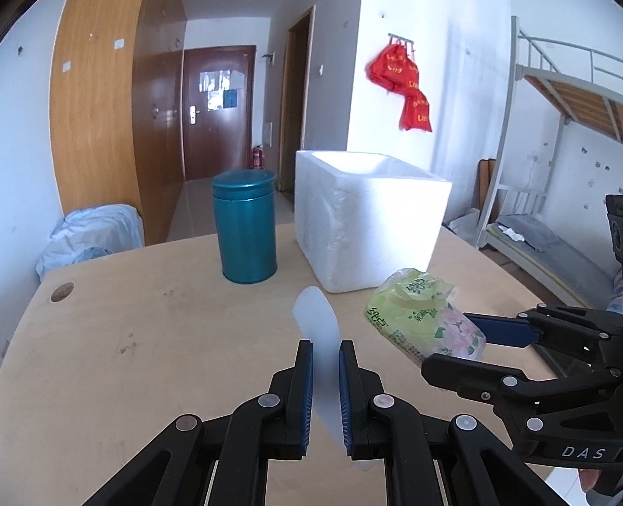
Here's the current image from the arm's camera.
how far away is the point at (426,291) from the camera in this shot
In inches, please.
Maybe 5.7 inches.
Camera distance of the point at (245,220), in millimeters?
Looks like 324 millimeters.
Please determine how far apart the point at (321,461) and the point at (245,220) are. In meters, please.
It comes to 0.273 meters.
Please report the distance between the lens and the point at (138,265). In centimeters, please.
That's 39.6 centimeters.
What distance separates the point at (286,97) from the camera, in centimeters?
The camera is 253.7 centimeters from the point at (286,97).
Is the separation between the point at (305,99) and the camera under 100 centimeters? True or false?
false
